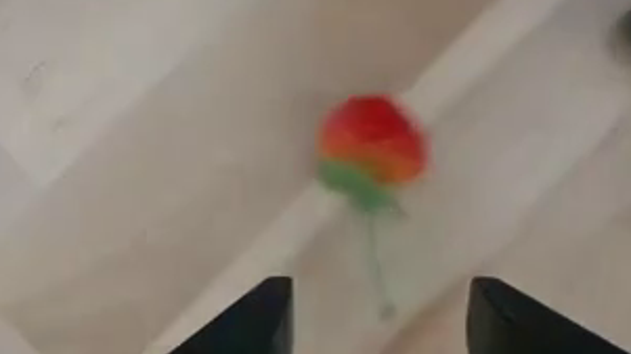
Prompt: Depth of pixel (395, 78) from the viewer?
Response: 0.18 m.

Prompt: Between pixel (372, 220) and pixel (223, 300), how far is it?
Response: 0.04 m.

Prompt: What's the depth to pixel (22, 124)?
Response: 0.18 m.

